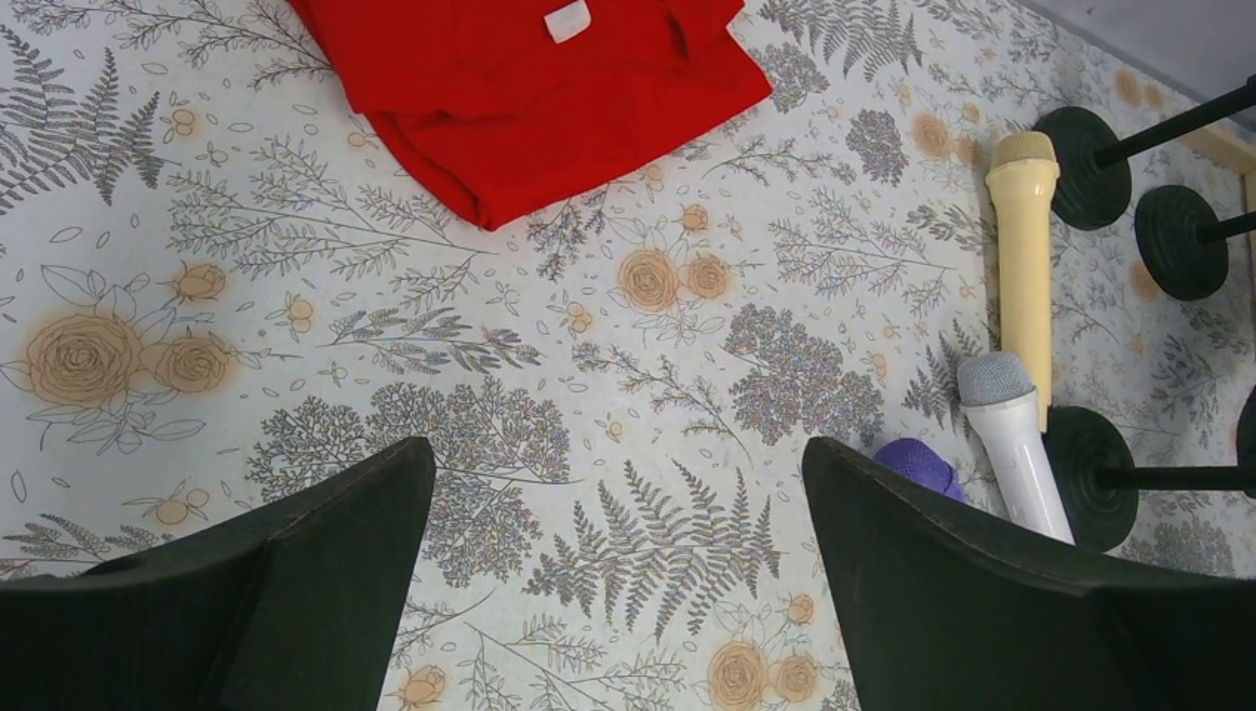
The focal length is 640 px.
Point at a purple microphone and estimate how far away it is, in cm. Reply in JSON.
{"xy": [904, 455], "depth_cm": 39.3}
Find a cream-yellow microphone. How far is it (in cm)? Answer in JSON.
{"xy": [1022, 177], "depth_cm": 48.1}
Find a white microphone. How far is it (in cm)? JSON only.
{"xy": [996, 388], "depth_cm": 42.8}
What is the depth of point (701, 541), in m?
0.371
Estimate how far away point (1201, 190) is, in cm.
64.0
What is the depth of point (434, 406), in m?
0.329
